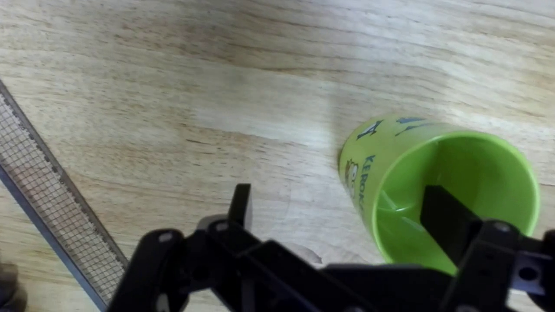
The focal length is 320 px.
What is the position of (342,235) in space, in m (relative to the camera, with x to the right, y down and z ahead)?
(0.054, 0.065, 0.269)

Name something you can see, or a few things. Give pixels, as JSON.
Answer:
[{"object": "clear ruler", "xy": [61, 195]}]

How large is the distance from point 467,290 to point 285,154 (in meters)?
0.183

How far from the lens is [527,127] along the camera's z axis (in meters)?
0.246

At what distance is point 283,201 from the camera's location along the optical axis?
0.262 metres

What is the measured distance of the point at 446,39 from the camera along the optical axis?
0.756 ft

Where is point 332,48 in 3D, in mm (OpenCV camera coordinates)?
(39, -80, 232)

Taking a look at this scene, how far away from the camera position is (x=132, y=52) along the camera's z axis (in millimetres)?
234

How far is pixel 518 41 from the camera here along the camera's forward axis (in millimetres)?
230

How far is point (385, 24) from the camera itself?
228 mm

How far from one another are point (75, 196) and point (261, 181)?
15.3 centimetres

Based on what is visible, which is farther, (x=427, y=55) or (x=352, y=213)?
(x=352, y=213)

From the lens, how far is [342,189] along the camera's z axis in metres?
0.259

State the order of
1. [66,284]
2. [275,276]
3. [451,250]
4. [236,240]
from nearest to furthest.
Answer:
[275,276] → [236,240] → [451,250] → [66,284]

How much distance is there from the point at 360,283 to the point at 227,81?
186 mm

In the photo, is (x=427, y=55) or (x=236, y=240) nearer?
(x=236, y=240)

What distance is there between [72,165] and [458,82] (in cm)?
30.7

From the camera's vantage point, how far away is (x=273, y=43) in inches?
9.12
